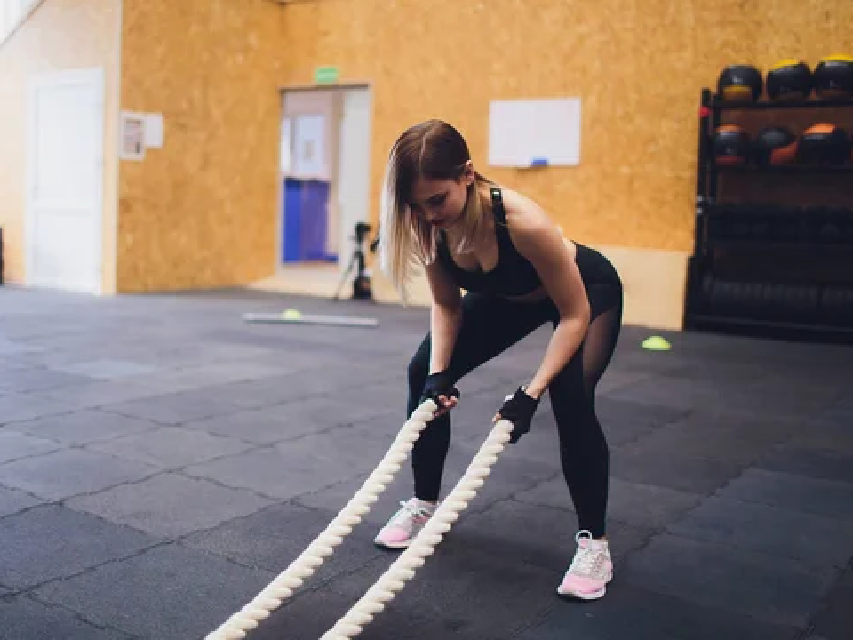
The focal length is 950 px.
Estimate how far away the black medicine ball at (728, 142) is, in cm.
677.5
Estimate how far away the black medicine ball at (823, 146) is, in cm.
646.9
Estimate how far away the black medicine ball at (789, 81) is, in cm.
662.9
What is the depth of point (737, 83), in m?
6.836
